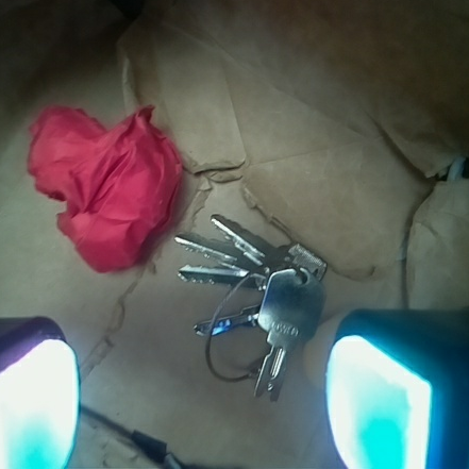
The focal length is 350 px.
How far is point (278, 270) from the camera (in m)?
0.138
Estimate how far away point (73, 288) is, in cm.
13.6
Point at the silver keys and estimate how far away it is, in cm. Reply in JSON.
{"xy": [290, 304], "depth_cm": 13.6}
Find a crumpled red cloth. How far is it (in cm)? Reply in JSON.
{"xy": [107, 187], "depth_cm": 10.3}
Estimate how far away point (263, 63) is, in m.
0.152
